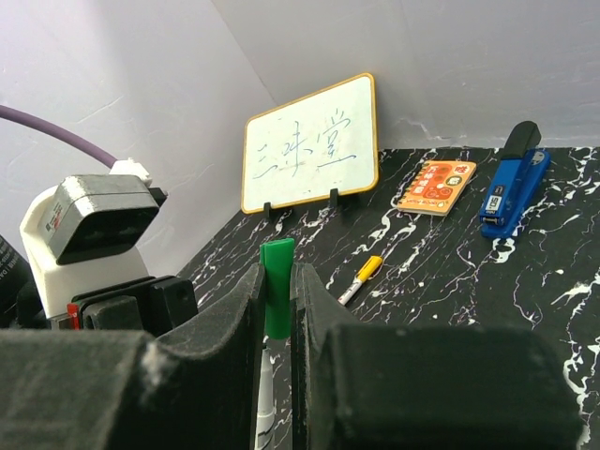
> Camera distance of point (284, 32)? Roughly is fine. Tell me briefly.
Estimated at 692mm.
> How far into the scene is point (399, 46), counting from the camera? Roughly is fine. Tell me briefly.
The camera is 555mm from point (399, 46).
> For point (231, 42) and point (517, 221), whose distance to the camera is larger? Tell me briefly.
Point (231, 42) lies farther out.
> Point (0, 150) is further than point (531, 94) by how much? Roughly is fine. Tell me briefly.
My estimate is 122mm.
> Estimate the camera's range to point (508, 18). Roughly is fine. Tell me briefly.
Looks like 431mm.
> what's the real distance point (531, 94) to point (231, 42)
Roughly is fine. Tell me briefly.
roughly 594mm
